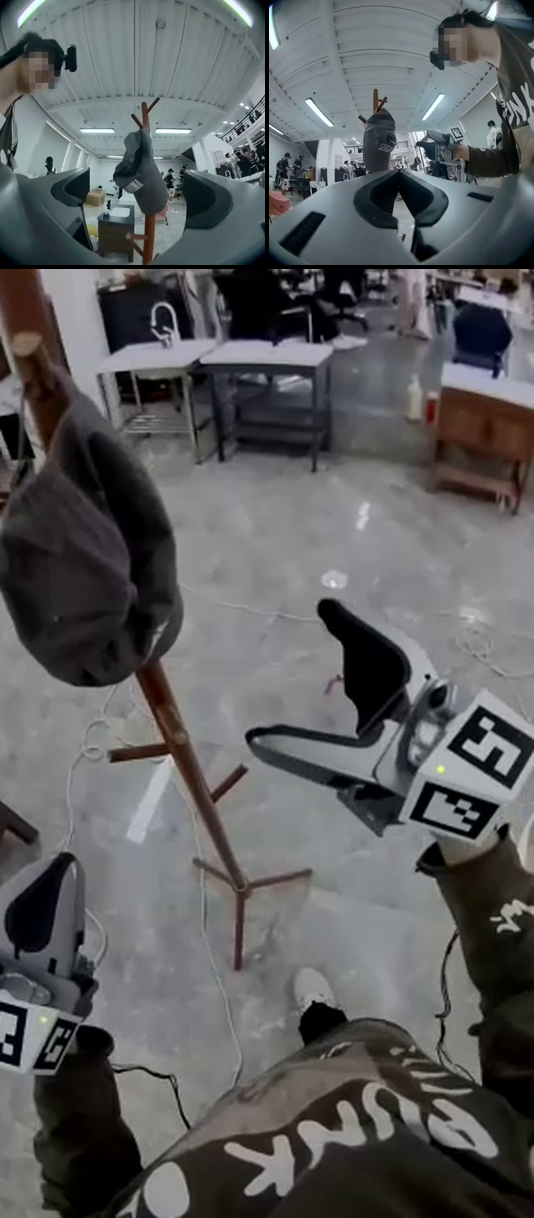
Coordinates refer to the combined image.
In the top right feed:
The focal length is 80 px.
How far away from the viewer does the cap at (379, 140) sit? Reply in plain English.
Looks like 0.25 m.
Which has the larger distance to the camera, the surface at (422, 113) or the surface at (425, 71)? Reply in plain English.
The more distant is the surface at (422, 113).
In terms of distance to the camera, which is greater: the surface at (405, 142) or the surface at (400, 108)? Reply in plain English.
The surface at (405, 142), it's more distant.
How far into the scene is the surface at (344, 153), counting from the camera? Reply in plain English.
That's 4.59 m.
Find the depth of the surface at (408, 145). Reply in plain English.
The camera is 5.26 m from the surface at (408, 145).
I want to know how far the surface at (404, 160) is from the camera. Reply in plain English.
I'd say 5.32 m.
